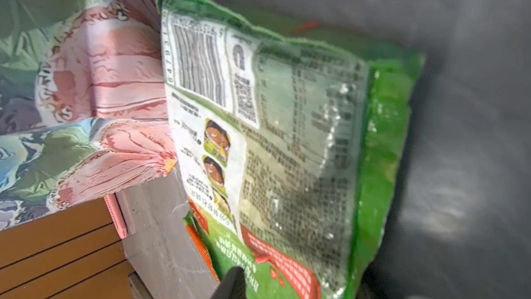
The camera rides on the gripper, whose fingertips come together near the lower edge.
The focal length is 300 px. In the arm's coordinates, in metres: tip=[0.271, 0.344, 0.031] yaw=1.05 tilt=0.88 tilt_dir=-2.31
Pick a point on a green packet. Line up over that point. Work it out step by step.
Green packet: at (289, 95)
Where the gripper would land: (299, 278)
Gap right in the picture ~ -0.002 m
Gap up in the picture ~ 0.055 m
Picture right, in the arm's axes = (cos(yaw), sin(yaw)) = (cos(1.05), sin(1.05)) = (0.498, 0.867)
Picture up, in the arm's axes = (-sin(yaw), cos(yaw)) = (-0.867, 0.498)
Move = gap right * picture right + gap up * picture up = -0.002 * (0.498, 0.867) + 0.055 * (-0.867, 0.498) = (-0.049, 0.026) m
Goal = tip + move = (0.271, 0.344) + (-0.049, 0.026) = (0.222, 0.370) m
Length of the move = sqrt((-0.049)**2 + 0.026**2) = 0.055 m
Lined up before moving (within 0.02 m)? 0.055 >= 0.02, so no
